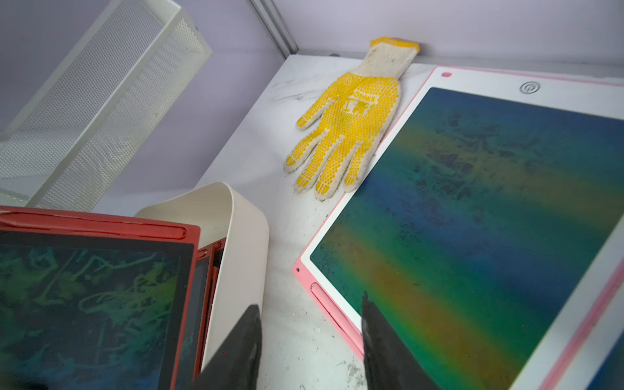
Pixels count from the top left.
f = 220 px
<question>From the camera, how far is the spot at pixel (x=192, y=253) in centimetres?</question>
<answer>20.2</answer>
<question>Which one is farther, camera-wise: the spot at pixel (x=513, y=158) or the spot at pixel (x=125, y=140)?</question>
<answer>spot at pixel (x=125, y=140)</answer>
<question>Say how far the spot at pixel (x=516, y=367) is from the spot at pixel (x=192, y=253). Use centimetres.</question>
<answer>25.5</answer>
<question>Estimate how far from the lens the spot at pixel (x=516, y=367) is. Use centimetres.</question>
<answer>14.1</answer>
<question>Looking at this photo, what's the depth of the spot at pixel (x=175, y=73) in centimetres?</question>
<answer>28.4</answer>
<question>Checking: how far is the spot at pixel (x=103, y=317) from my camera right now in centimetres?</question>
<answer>16.7</answer>
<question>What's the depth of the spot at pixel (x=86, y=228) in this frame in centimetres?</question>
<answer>16.4</answer>
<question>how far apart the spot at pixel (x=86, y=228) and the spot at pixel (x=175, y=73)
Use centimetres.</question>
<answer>20.7</answer>
